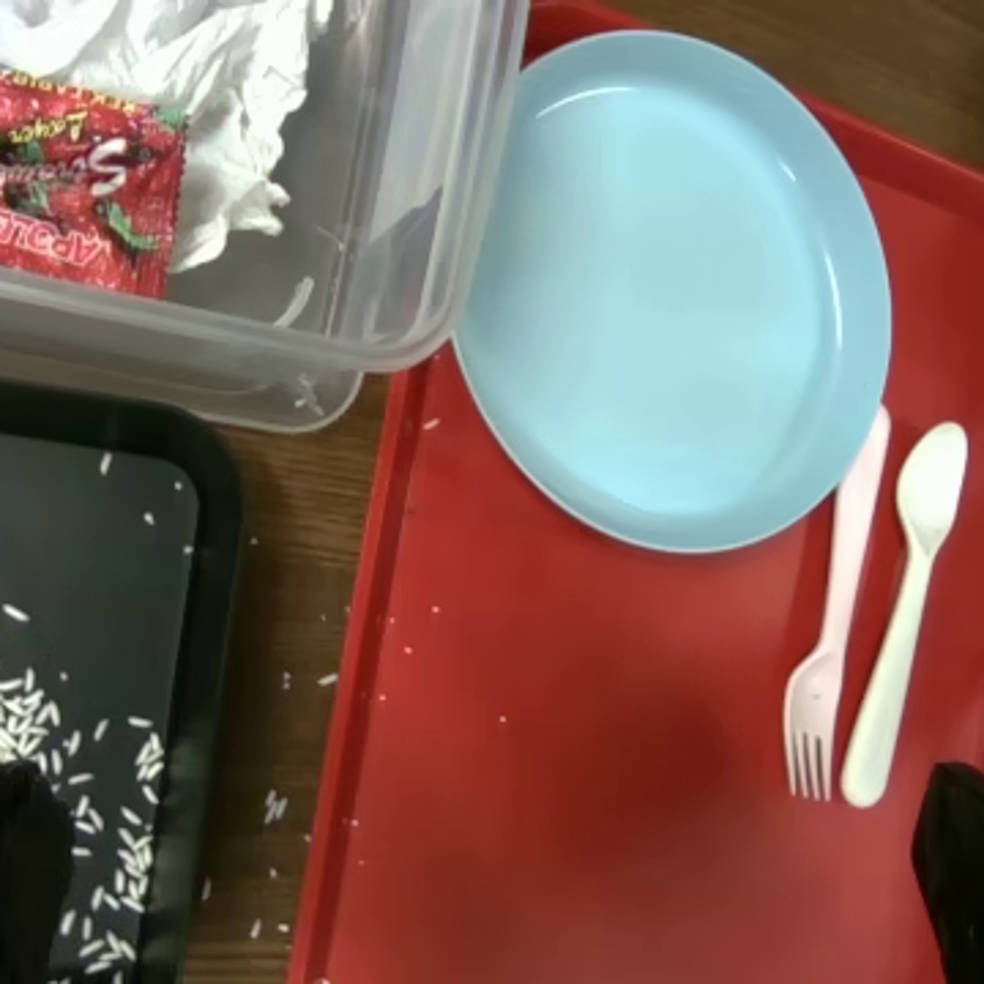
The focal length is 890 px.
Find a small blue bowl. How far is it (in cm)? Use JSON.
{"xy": [676, 332], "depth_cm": 32.9}
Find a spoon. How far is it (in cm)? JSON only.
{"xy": [933, 476], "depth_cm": 36.2}
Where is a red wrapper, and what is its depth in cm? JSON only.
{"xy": [4, 168], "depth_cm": 22.0}
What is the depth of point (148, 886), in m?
0.25
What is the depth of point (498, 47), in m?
0.20
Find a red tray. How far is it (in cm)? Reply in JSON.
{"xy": [567, 837], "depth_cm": 30.6}
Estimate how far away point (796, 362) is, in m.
0.35
